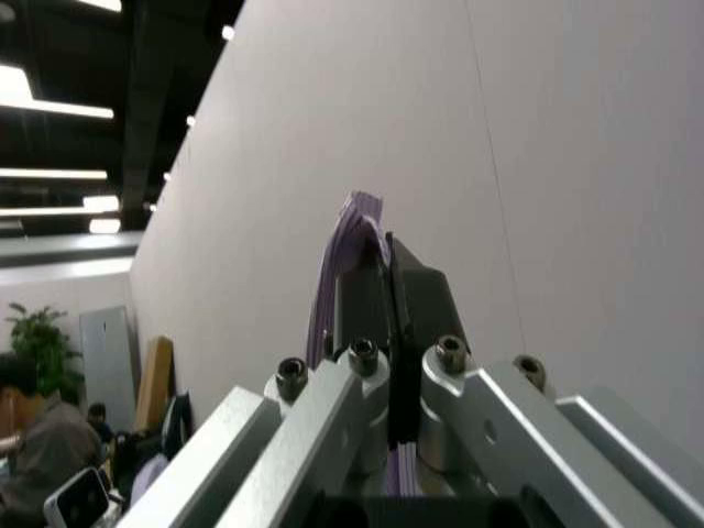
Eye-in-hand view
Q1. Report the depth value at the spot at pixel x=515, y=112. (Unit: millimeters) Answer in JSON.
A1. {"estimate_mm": 587}

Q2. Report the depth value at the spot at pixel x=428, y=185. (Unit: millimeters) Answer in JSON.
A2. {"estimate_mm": 733}

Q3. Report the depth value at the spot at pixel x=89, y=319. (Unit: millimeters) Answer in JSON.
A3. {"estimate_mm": 3889}

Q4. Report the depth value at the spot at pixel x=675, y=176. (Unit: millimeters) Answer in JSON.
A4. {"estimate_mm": 432}

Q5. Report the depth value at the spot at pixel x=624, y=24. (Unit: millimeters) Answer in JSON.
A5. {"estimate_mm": 472}

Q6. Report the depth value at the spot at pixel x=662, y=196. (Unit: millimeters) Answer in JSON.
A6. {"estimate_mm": 443}

